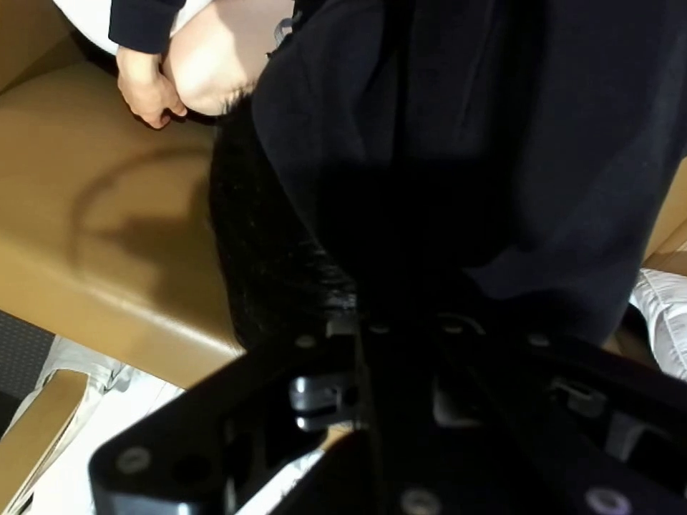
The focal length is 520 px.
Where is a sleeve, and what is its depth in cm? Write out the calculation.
Pixel: (139, 38)
Endpoints: (109, 26), (171, 26)
Span in the image = 171 − 109 = 62 px
Real span ≈ 7.3 cm
Depth = focal length × real span / span in the image = 520 × 7.3 / 62 = 61.2 cm
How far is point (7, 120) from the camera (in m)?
0.768
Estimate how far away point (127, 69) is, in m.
0.676
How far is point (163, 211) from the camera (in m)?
0.757
